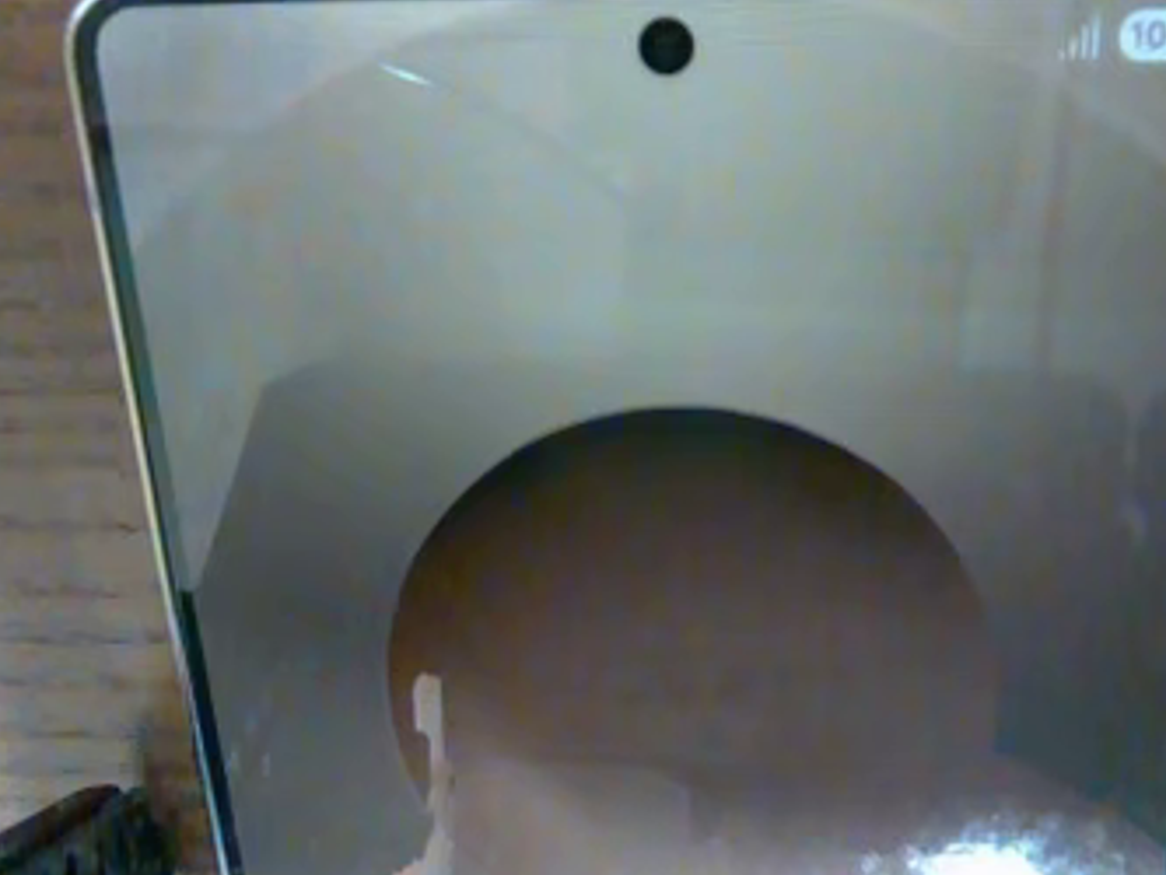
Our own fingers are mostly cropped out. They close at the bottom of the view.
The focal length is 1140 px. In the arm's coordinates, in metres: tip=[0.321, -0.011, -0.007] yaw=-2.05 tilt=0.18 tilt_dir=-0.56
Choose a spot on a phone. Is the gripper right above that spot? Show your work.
Phone: pixel (681, 428)
Spot straight below the gripper: (731, 863)
Error right in the picture ≈ -0.004 m
Error up in the picture ≈ 0.038 m
Picture right, in the arm's axes = (cos(yaw), sin(yaw)) = (cos(-2.05), sin(-2.05)) = (-0.461, -0.887)
Picture up, in the arm's axes = (-sin(yaw), cos(yaw)) = (0.887, -0.461)
Move = error right × picture right + error up × picture up = -0.004 × (-0.461, -0.887) + 0.038 × (0.887, -0.461) = (0.036, -0.014) m
Target = tip + move = (0.321, -0.011) + (0.036, -0.014) = (0.357, -0.025) m
Length of the move = √(0.036² + (-0.014)²) = 0.039 m
Lined up (within 0.02 m)? 0.039 ≥ 0.02, so no
